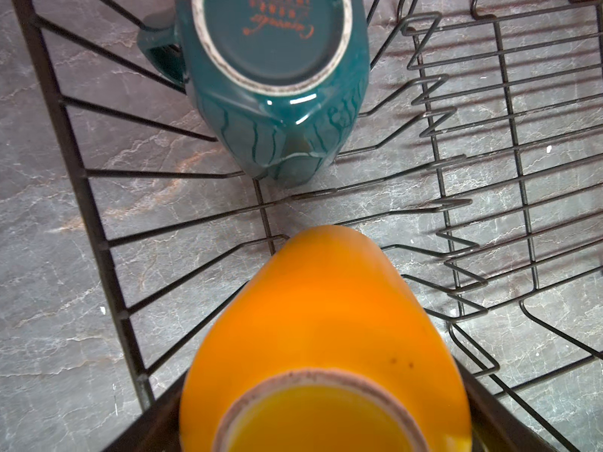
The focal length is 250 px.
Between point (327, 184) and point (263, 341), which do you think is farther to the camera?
point (327, 184)

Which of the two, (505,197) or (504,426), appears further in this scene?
(505,197)

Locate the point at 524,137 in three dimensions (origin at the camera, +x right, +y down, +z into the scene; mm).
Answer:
(220, -82, 231)

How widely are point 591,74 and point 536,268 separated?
19.4 centimetres

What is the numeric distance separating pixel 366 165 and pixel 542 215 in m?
0.20

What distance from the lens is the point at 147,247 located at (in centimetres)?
21.1

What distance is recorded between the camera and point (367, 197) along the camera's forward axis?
22.2 centimetres

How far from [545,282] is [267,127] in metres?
0.33

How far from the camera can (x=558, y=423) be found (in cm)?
25.8

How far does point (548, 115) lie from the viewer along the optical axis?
23.2 centimetres

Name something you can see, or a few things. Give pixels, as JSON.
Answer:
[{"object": "yellow mug", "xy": [327, 313]}]

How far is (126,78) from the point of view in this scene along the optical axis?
20.2 centimetres

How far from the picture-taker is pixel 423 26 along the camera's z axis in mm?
216

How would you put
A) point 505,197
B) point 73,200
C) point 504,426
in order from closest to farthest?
point 504,426 → point 73,200 → point 505,197

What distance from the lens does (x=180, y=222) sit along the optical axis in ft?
0.70

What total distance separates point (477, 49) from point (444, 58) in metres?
0.03

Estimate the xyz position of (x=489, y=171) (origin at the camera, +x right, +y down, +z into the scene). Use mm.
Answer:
(182, -49, 230)

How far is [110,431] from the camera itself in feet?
0.72
